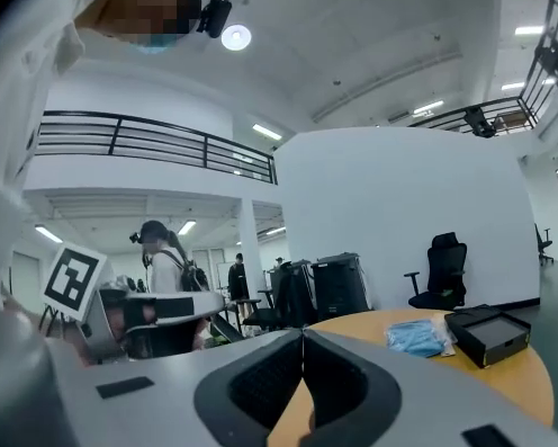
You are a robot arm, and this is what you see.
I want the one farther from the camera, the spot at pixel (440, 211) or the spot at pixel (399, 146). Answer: the spot at pixel (399, 146)
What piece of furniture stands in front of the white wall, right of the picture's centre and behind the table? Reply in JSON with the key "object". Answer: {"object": "office chair"}
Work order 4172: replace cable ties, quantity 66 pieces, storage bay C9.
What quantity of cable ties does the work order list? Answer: 66 pieces
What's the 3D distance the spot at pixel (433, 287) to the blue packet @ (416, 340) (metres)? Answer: 1.58 m
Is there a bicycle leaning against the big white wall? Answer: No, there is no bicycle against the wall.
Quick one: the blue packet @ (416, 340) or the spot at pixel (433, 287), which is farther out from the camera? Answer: the spot at pixel (433, 287)
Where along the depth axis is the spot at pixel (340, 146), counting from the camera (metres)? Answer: 2.47 m
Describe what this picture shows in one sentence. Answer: A wide-angle view from a gripper shows a round wooden table holding a blue packet and a black tray, in a large white indoor space with people, office chairs and a railed upper level.
